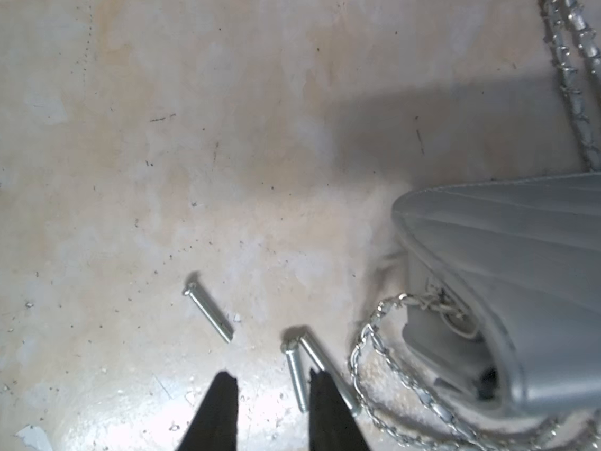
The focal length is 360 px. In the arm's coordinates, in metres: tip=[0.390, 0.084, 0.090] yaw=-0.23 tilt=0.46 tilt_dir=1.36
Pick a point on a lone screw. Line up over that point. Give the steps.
Lone screw: at (209, 313)
Where the gripper would land: (256, 302)
Offset right in the image ≈ -0.023 m
Offset up in the image ≈ -0.003 m
Image right, in the arm's axes = (cos(yaw), sin(yaw)) = (cos(-0.23), sin(-0.23)) = (0.974, -0.228)
Image up, in the arm's axes = (-sin(yaw), cos(yaw)) = (0.228, 0.974)
Move = offset right · image right + offset up · image up = -0.023 · (0.974, -0.228) + (-0.003) · (0.228, 0.974) = (-0.023, 0.002) m
New position = tip + move = (0.390, 0.084) + (-0.023, 0.002) = (0.367, 0.086) m
Distance to move = √((-0.023)² + 0.002²) = 0.023 m
Lined up already (within 0.02 m)? 0.023 ≥ 0.02, so no
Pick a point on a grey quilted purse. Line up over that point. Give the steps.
Grey quilted purse: at (592, 285)
Where the gripper would land: (256, 302)
Offset right in the image ≈ 0.088 m
Offset up in the image ≈ 0.029 m
Image right, in the arm's axes = (cos(yaw), sin(yaw)) = (cos(-0.23), sin(-0.23)) = (0.974, -0.228)
Image up, in the arm's axes = (-sin(yaw), cos(yaw)) = (0.228, 0.974)
Move = offset right · image right + offset up · image up = 0.088 · (0.974, -0.228) + 0.029 · (0.228, 0.974) = (0.092, 0.008) m
New position = tip + move = (0.390, 0.084) + (0.092, 0.008) = (0.482, 0.092) m
Distance to move = √(0.092² + 0.008²) = 0.092 m
Lined up already (within 0.02 m)? 0.092 ≥ 0.02, so no
